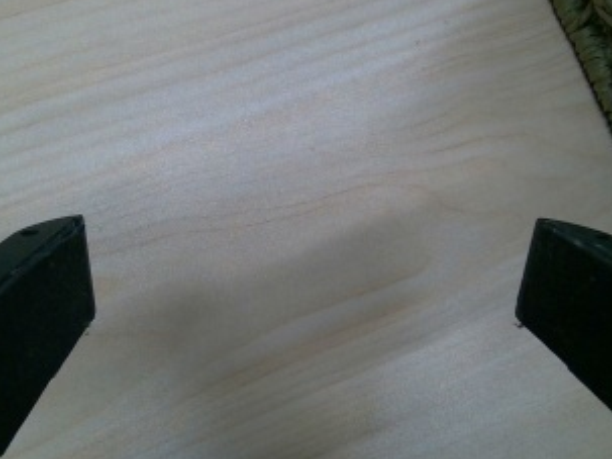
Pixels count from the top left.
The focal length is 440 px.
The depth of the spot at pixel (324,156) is 128 mm.
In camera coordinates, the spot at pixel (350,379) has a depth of 121 mm.
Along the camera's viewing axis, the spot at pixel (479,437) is 123 mm out.
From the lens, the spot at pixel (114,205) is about 120 mm away.
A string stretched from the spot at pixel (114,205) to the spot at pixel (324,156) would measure 62 mm.
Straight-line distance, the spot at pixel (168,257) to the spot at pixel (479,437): 99 mm.
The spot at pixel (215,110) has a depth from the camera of 126 mm.
